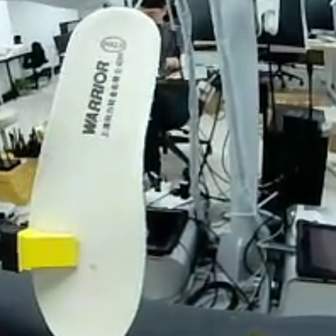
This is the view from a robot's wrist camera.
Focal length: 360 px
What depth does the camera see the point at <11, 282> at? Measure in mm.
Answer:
Maybe 403 mm.
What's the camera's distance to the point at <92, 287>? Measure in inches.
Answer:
Looks like 9 in.
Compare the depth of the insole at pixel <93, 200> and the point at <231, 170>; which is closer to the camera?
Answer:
The nearer one is the insole at pixel <93, 200>.
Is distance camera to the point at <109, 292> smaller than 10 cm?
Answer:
Nope
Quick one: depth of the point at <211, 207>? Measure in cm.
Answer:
About 142 cm from the camera.
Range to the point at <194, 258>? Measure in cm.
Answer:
About 122 cm from the camera.
